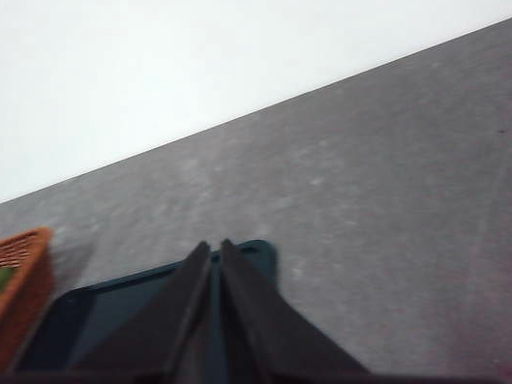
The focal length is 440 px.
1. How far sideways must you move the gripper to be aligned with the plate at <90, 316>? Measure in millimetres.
Something like 126 millimetres left.
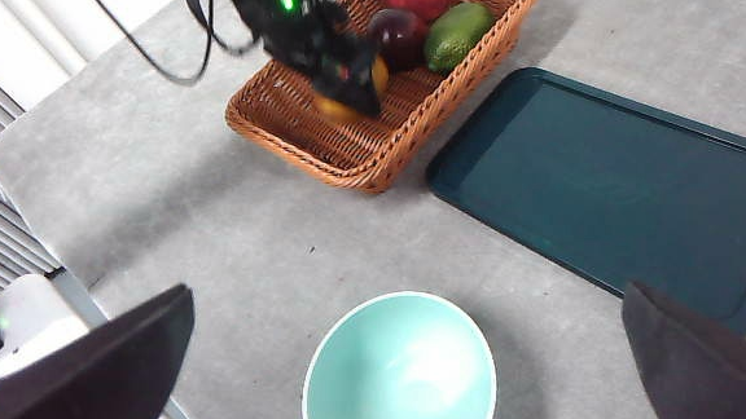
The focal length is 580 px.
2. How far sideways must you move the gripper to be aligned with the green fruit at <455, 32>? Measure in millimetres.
Something like 43 millimetres right.
